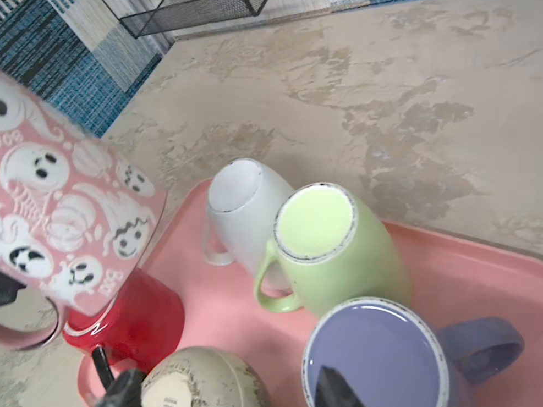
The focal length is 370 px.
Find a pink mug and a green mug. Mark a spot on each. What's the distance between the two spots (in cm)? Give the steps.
Pink mug: pixel (5, 182), depth ≈ 17.5 cm
Green mug: pixel (332, 248), depth ≈ 22.3 cm
Offset in the image plane ≈ 17.1 cm
Depth offset = 22.3 - 17.5 = 4.8 cm
Distance = √(offset in the image plane² + depth offset²) = √(17.1² + 4.8²) = 17.8 cm
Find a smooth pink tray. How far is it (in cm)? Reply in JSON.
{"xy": [475, 280], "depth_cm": 26.7}
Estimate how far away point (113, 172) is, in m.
0.20
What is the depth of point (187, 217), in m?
0.47
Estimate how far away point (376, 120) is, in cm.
40.5
